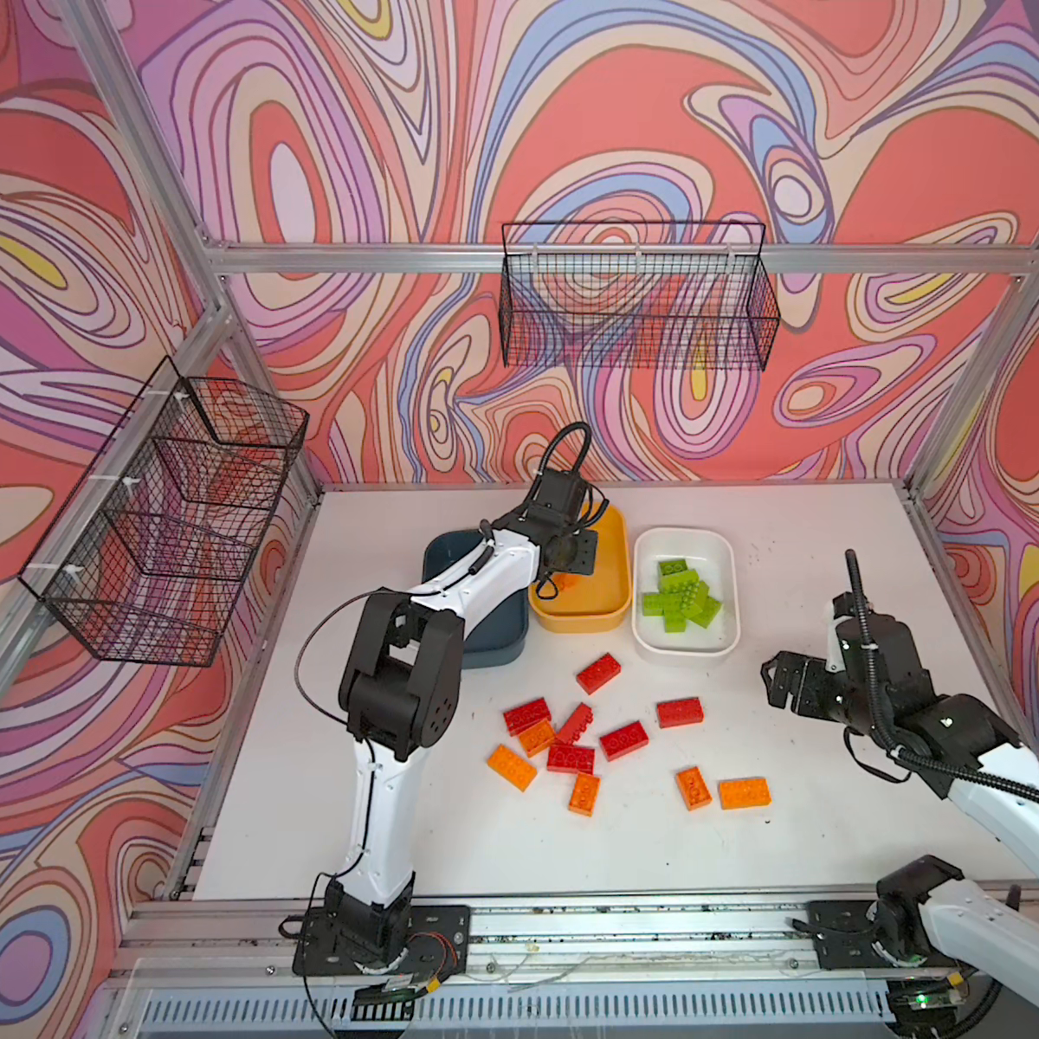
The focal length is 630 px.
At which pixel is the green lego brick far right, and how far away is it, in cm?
(706, 609), 101.8 cm
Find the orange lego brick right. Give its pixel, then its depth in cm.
(733, 794), 84.7 cm
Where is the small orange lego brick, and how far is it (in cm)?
(532, 738), 89.9 cm
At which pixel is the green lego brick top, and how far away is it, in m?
(687, 583), 1.063 m
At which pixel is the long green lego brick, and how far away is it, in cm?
(653, 604), 104.7 cm
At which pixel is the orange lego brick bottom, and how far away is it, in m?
(584, 793), 0.859 m
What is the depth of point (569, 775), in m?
0.867
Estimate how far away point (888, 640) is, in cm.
59.4
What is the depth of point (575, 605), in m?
1.011
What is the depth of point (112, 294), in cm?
76.3
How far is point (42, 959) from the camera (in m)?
0.643
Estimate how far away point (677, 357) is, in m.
1.099
